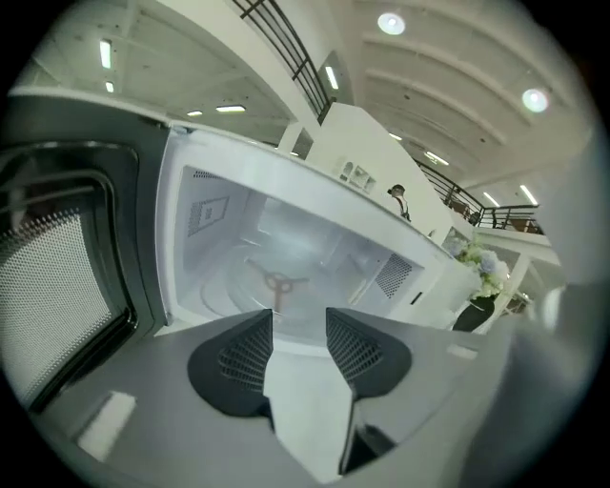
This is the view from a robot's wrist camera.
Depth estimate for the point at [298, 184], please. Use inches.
Around 3.7 inches.
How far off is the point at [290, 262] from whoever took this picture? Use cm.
Depth: 37.2 centimeters.
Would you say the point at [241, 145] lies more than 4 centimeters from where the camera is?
Yes
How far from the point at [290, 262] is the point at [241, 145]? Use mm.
roughly 313 millimeters
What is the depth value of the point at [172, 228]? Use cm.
Roughly 10.6 centimeters.
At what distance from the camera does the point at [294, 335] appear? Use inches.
Estimated at 7.7 inches.
